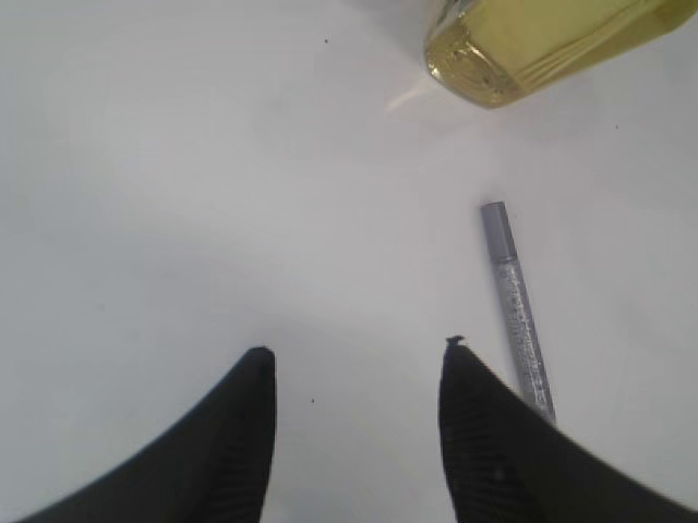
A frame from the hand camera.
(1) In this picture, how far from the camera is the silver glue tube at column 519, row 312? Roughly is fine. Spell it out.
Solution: twenty-nine centimetres
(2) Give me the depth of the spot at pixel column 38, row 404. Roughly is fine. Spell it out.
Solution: twenty-four centimetres
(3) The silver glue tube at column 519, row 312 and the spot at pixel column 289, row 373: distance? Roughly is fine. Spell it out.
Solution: thirteen centimetres
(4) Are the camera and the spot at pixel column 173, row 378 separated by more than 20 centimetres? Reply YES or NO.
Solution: YES
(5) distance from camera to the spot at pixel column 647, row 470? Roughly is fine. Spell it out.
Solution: thirty-two centimetres
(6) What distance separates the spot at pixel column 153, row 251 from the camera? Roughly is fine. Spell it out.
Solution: twenty-five centimetres
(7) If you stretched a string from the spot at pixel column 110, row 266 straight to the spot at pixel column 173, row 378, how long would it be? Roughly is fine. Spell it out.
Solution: six centimetres
